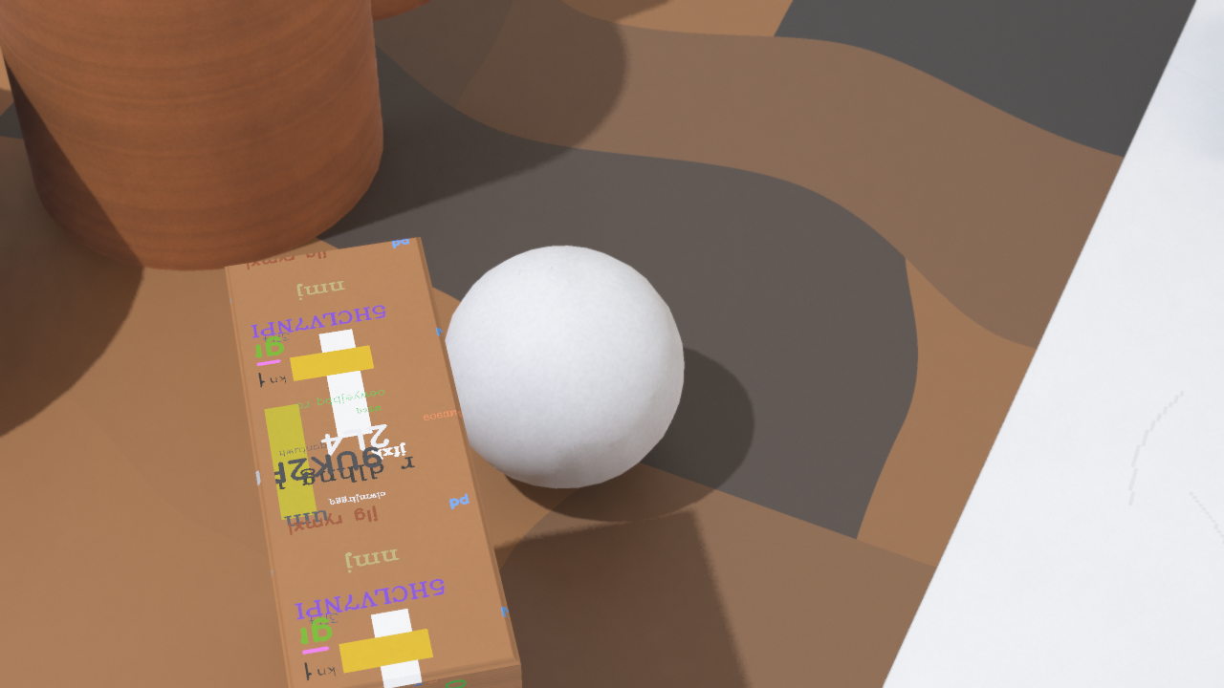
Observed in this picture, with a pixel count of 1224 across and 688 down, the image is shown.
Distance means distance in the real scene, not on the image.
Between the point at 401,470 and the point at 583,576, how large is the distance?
100mm

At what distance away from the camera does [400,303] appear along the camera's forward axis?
33.3 cm

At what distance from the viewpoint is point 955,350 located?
0.443m

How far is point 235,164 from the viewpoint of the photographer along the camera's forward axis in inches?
17.31

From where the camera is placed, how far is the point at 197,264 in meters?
0.456

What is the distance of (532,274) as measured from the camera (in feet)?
1.304

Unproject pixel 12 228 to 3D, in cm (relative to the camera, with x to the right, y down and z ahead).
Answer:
(-12.0, -2.3, 46.5)

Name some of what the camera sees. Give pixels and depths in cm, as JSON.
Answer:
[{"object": "ball", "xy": [564, 366], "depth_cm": 38.9}]

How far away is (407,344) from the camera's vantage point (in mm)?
328

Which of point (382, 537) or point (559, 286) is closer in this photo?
point (382, 537)

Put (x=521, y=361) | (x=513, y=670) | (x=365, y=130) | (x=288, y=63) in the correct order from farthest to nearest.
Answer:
(x=365, y=130)
(x=288, y=63)
(x=521, y=361)
(x=513, y=670)

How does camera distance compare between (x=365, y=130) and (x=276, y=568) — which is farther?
(x=365, y=130)

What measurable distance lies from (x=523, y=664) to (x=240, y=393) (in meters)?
0.082

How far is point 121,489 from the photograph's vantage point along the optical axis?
420 mm

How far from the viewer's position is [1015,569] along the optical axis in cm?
40.8

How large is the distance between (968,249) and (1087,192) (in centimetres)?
3.1

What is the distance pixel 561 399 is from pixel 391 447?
79mm

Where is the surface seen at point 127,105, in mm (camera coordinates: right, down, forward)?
(-89, -44, 426)
